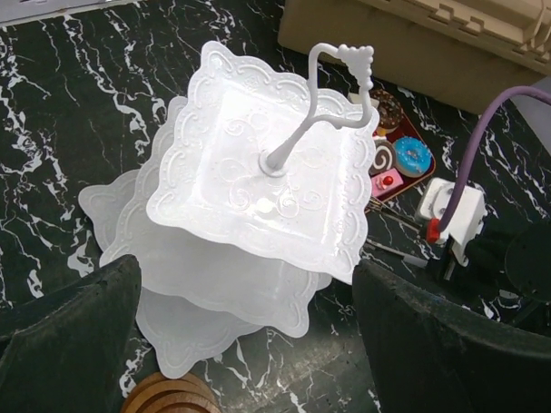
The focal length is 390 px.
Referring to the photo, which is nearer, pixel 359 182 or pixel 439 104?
pixel 359 182

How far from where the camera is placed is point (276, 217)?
0.873 feet

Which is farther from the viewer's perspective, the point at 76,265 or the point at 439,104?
the point at 439,104

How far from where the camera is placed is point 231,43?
63.1 centimetres

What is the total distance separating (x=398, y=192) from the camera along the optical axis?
63.6 cm

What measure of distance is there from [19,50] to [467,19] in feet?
1.976

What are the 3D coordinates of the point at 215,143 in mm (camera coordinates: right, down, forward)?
(-41, -42, 266)

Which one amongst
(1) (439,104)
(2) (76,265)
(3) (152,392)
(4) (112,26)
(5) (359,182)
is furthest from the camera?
(1) (439,104)

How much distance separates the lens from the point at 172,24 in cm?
60.6

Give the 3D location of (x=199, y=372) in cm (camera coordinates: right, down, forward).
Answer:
(-9.0, 19.5, 45.2)

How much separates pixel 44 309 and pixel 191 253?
0.879ft

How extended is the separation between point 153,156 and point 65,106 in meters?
0.228

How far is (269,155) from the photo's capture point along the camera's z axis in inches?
10.72

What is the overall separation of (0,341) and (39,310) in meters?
0.022

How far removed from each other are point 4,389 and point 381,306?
9.4 centimetres

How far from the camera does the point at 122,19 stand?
1.895 feet

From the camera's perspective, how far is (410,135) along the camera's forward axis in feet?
2.205

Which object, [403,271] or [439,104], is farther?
[439,104]

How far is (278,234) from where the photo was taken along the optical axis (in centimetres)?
26.0

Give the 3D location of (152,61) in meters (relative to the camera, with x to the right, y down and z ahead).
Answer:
(-0.181, -0.214, 0.571)

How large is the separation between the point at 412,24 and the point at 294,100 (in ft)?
1.203

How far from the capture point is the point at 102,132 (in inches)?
20.01

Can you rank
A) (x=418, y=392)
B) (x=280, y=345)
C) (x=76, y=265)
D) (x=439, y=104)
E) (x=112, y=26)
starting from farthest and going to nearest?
(x=439, y=104)
(x=112, y=26)
(x=280, y=345)
(x=76, y=265)
(x=418, y=392)
